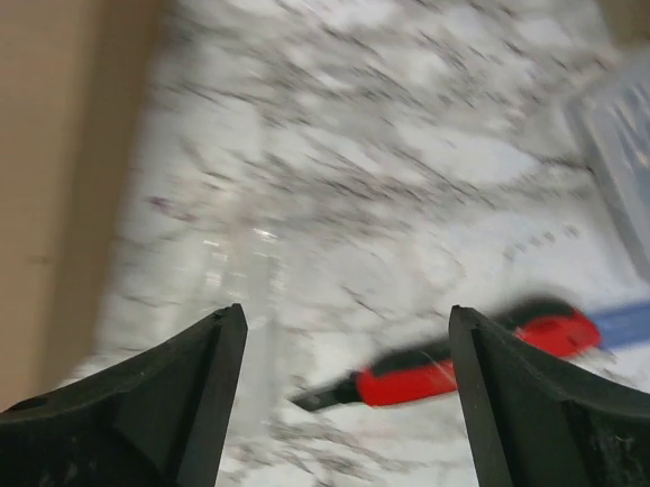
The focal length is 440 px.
Is the arm lined up on the box at column 79, row 44, give or take 50 millimeters?
No.

Is the arm lined up on the red utility knife at column 408, row 375, give or take 50 millimeters?
No.

Suppose you drive the end effector forward by 80 millimeters. Would you still come up short of the red utility knife at column 408, row 375?
No.

